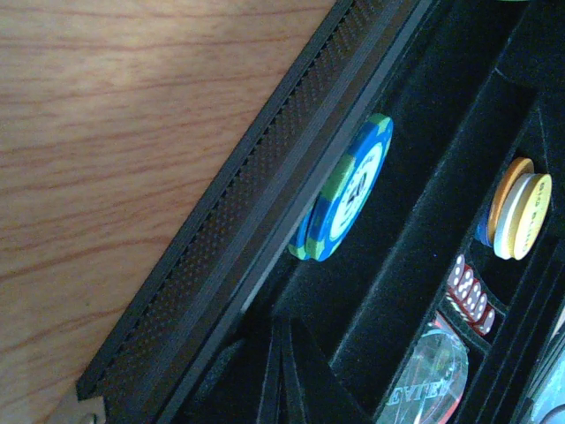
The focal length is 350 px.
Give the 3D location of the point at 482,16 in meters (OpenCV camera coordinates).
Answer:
(0.074, -0.072, 0.124)

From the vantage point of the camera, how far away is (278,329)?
8.2cm

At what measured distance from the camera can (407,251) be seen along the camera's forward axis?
0.443ft

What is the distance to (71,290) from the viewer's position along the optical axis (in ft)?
0.234

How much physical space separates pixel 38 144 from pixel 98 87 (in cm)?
1.5

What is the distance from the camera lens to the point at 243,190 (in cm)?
8.0

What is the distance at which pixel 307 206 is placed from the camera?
70 millimetres

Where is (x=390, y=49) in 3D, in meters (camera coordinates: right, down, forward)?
(0.023, -0.034, 0.071)

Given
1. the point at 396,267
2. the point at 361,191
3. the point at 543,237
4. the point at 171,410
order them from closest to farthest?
1. the point at 171,410
2. the point at 361,191
3. the point at 396,267
4. the point at 543,237

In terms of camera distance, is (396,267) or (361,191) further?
(396,267)

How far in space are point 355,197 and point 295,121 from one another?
0.079ft

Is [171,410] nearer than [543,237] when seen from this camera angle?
Yes

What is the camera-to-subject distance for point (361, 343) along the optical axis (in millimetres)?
127

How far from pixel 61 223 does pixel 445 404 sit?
166mm

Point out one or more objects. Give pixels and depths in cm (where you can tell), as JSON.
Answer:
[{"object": "clear disc", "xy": [433, 380]}, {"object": "blue-green chip", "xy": [347, 190], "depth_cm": 7.9}]

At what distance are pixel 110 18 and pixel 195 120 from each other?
2.5cm

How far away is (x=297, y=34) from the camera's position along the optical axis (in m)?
0.091

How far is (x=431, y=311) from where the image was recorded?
127 millimetres
